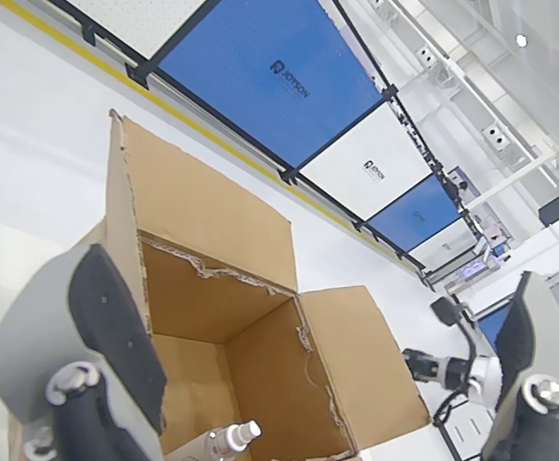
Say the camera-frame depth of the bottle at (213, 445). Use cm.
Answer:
37cm
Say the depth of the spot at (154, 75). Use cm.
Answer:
249cm
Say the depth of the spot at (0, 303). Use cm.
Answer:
43cm
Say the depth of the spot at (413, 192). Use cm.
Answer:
414cm
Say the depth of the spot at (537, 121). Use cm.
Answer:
598cm
